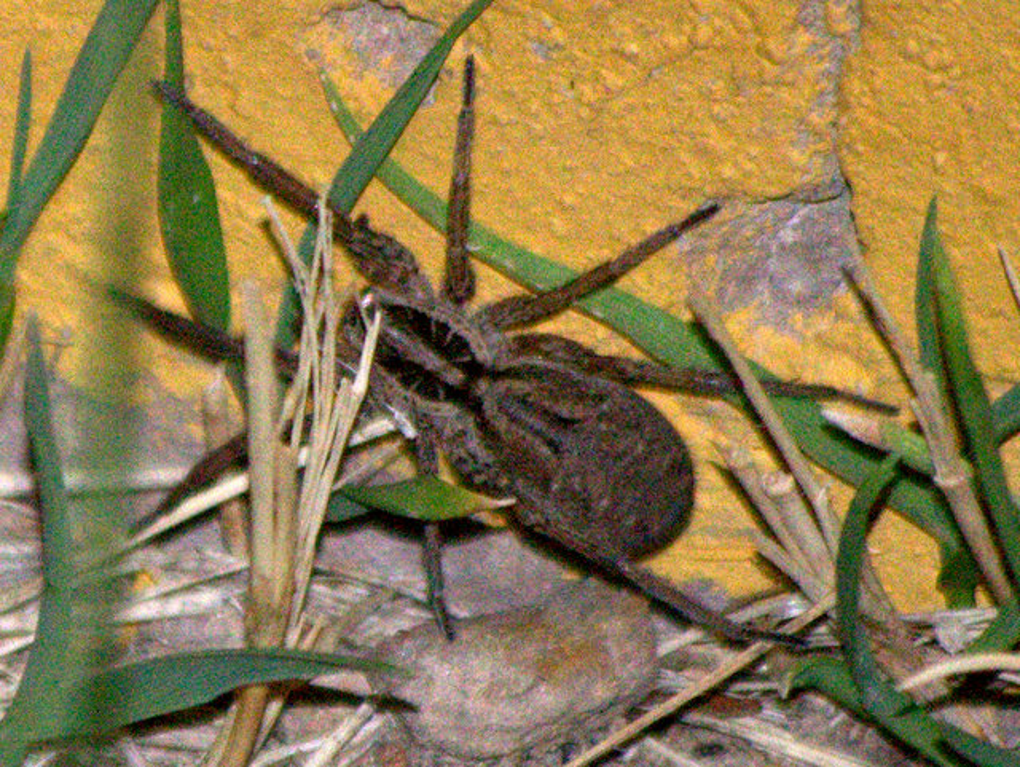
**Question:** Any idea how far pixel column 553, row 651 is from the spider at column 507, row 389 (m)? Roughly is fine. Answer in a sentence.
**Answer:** Measured in 3D, the distance from pixel column 553, row 651 to the spider at column 507, row 389 is 0.02 m.

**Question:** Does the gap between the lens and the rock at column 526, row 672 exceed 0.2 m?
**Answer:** No

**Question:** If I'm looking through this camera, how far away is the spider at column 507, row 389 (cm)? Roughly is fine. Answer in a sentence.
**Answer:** The distance from the camera to the spider at column 507, row 389 is 15 cm.

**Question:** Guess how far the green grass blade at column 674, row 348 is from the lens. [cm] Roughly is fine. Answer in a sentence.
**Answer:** Relative to the camera, the green grass blade at column 674, row 348 sits at a depth of 14 cm.

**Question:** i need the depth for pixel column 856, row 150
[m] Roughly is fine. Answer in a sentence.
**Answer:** The range from the camera to pixel column 856, row 150 is 0.13 m.

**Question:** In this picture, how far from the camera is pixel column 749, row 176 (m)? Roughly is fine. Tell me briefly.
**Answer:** Pixel column 749, row 176 sits 0.13 m from the camera.

